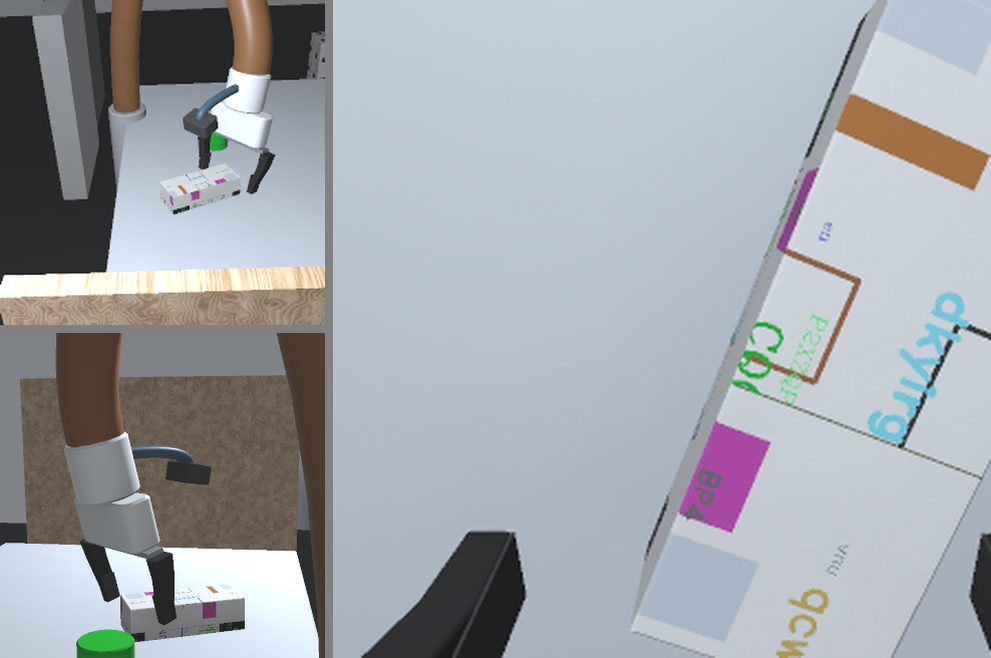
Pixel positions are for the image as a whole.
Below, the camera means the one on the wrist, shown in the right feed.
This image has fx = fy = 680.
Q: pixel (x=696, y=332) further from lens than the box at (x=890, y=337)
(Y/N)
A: Y
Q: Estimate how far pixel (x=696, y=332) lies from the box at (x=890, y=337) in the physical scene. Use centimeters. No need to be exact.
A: Best guess: 5 centimeters.
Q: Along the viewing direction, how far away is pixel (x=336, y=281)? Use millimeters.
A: I'd estimate 170 millimeters.
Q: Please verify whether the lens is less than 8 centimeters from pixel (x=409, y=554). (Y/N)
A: N
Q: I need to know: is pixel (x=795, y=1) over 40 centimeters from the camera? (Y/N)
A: N
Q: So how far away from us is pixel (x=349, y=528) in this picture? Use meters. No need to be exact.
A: Looks like 0.18 meters.
